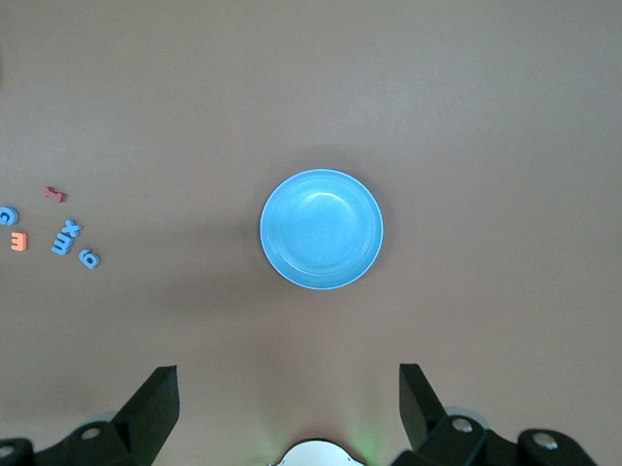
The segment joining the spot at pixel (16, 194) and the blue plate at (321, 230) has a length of 52.6 cm.
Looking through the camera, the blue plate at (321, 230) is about 62.4 cm away.
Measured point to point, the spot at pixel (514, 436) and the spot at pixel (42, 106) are 100.9 cm apart.
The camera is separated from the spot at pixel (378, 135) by 59.4 cm.
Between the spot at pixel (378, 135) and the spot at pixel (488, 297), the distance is 33.3 cm.
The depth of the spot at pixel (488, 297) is 64.0 cm.
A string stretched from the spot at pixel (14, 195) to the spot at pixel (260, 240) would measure 43.2 cm.
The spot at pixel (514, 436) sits 69.3 cm from the camera.
